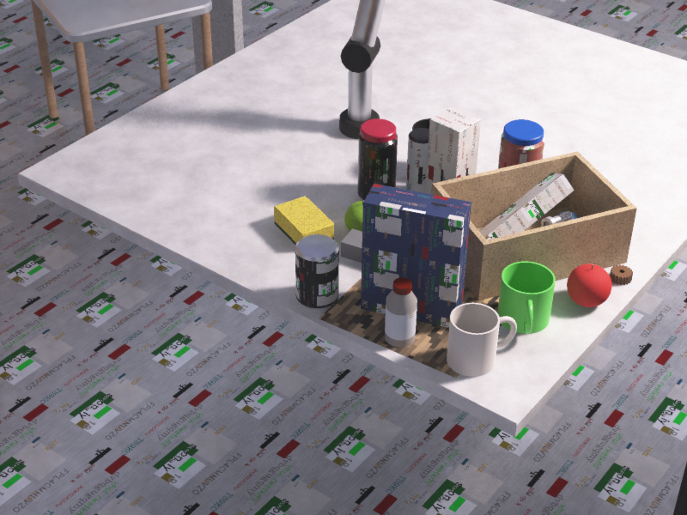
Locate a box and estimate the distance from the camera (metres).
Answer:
(452, 146), 2.186 metres

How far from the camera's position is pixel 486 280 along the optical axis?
2.072 m

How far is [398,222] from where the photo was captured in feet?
6.366

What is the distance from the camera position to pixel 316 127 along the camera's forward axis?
2.555m

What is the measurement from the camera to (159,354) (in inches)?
115.46

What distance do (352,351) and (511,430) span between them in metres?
0.307

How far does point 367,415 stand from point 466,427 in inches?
8.92

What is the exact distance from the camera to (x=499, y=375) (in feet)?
6.374

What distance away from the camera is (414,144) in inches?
89.33

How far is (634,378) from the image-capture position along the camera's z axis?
288.2 centimetres

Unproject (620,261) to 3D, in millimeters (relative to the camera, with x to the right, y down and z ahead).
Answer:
(498, 7, 2176)

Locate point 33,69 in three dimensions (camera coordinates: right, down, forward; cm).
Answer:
(-104.4, -63.3, 407.8)

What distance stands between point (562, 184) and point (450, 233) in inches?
13.79

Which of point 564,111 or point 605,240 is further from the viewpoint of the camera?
point 564,111

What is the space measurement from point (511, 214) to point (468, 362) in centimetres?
35.9

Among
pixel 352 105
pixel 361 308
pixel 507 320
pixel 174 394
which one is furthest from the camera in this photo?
pixel 174 394

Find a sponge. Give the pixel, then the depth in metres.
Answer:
(301, 220), 2.215 metres

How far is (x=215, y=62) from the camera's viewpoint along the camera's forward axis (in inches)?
153.53

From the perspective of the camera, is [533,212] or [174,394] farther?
[174,394]
